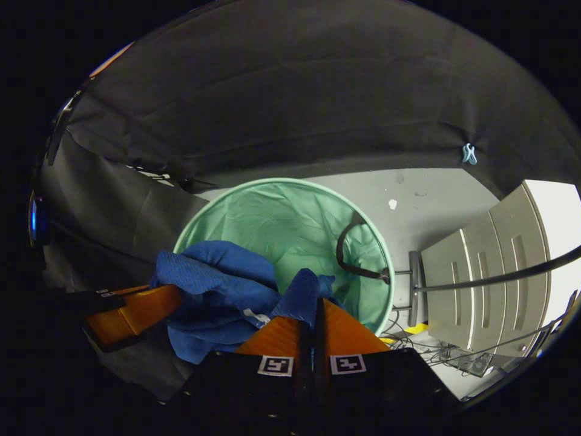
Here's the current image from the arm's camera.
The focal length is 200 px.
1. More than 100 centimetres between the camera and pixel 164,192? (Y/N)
N.
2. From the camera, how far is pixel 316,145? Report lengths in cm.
It's roughly 79.4 centimetres from the lens.
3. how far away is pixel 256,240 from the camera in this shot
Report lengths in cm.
Approximately 49.1 centimetres.
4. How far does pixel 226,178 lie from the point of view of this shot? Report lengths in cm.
That's 95.0 centimetres.
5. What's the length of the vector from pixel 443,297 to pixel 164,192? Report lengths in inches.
About 46.3 inches.
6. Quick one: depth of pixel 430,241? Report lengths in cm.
70.9 centimetres, roughly.
